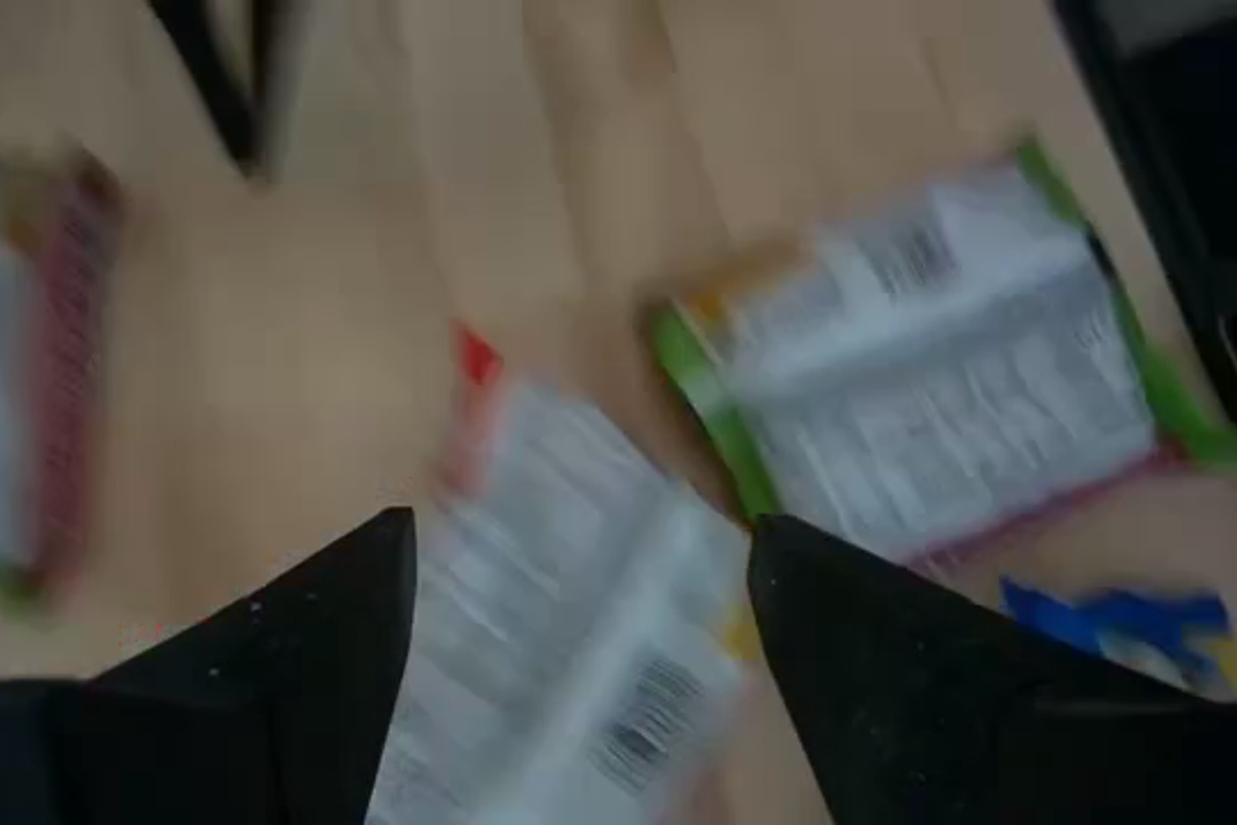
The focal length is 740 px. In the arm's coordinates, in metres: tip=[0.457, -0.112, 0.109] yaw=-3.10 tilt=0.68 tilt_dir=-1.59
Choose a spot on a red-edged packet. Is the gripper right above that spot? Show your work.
Red-edged packet: pixel (578, 654)
Where the gripper would land: (546, 610)
Error right in the image ≈ 0.009 m
Error up in the image ≈ -0.011 m
Image right, in the arm's axes = (cos(yaw), sin(yaw)) = (cos(-3.10), sin(-3.10)) = (-0.999, -0.042)
Image up, in the arm's axes = (-sin(yaw), cos(yaw)) = (0.042, -0.999)
Move = error right × image right + error up × image up = 0.009 × (-0.999, -0.042) + (-0.011) × (0.042, -0.999) = (-0.009, 0.011) m
Goal = tip + move = (0.457, -0.112) + (-0.009, 0.011) = (0.448, -0.101) m
Distance to move = √((-0.009)² + 0.011²) = 0.014 m
Lined up (within 0.02 m)? 0.014 < 0.02, so yes
